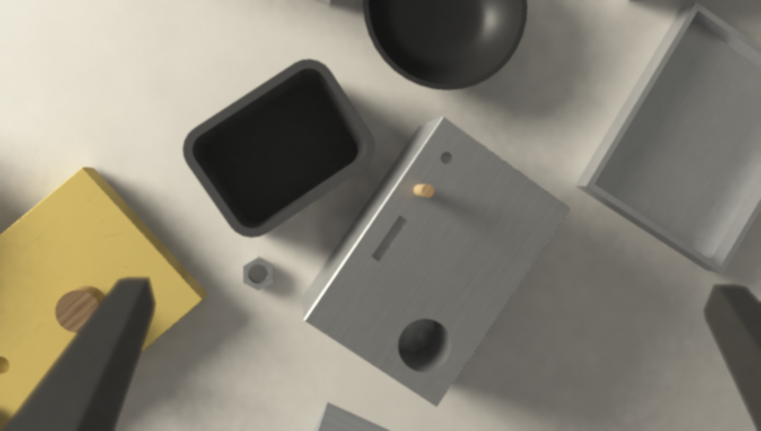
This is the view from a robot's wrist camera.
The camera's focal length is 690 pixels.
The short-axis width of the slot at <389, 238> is 0.005 m.
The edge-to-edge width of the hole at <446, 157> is 0.006 m.
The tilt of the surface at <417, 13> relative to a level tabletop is 0°.
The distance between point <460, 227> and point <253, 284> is 0.122 m.
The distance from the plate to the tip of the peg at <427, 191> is 0.021 m.
